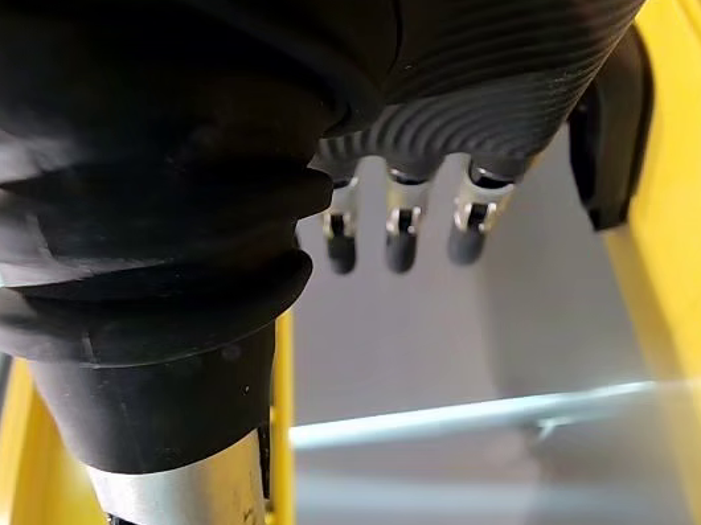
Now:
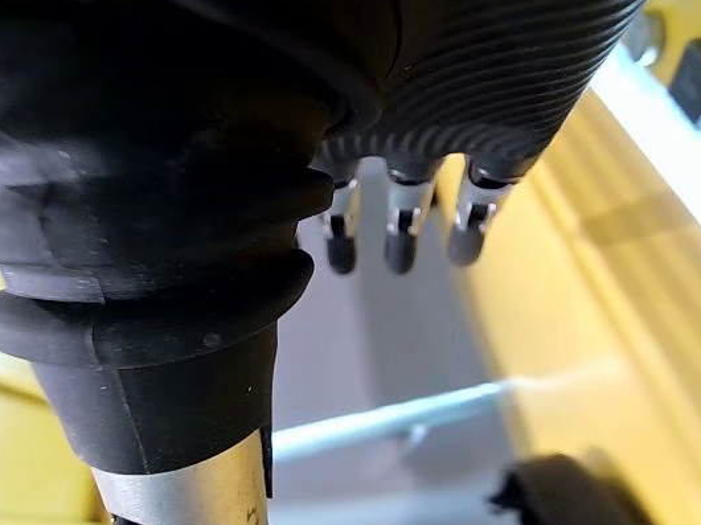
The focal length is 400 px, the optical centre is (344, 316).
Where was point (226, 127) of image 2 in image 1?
on the gripper
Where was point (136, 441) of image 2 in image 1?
on the gripper
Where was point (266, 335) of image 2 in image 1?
on the gripper
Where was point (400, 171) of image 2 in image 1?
on the gripper
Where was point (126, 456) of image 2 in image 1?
on the gripper
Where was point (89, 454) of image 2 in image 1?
on the gripper
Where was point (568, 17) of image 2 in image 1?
on the gripper
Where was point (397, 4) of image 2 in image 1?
on the gripper
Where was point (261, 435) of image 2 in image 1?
on the gripper
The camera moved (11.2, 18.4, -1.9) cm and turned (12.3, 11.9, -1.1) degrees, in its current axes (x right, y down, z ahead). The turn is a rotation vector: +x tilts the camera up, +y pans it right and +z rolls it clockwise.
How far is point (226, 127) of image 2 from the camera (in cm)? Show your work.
Same point in image 1: it moves with the camera, so can't triangulate
Estimated depth: about 5.0 cm
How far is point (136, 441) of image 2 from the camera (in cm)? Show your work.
Same point in image 1: it moves with the camera, so can't triangulate
Estimated depth: about 6.8 cm
